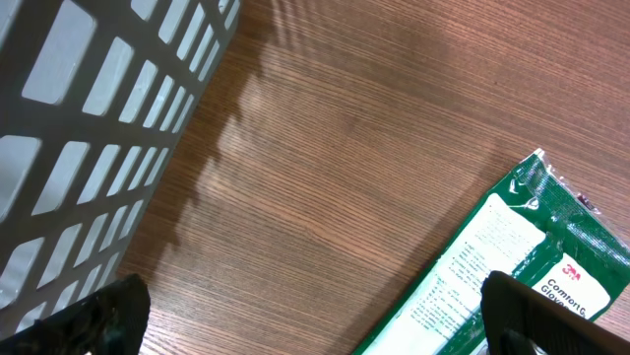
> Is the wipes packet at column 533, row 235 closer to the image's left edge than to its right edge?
No.
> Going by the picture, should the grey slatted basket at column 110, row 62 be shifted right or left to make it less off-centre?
Right.
